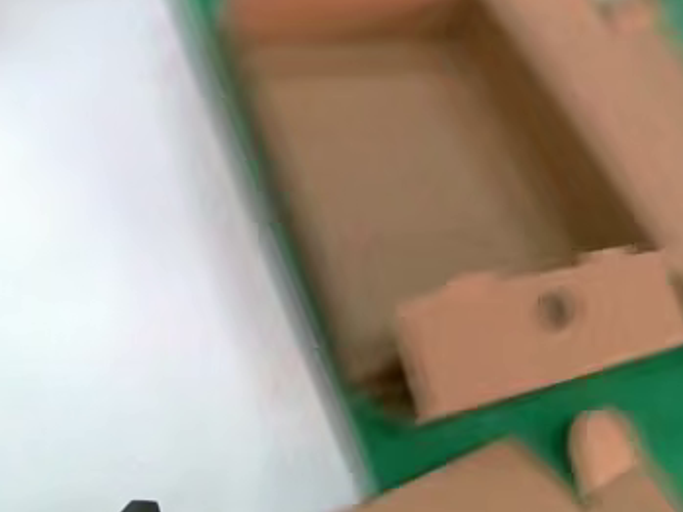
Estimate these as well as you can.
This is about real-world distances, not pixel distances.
Length of the straight line joining the spot at [460, 403] and the spot at [30, 397]? -> 17.2 centimetres
Which of these two is further from the camera: the empty box @ [423, 172], the spot at [198, 194]? If it isn't there, say "absent". -> the empty box @ [423, 172]
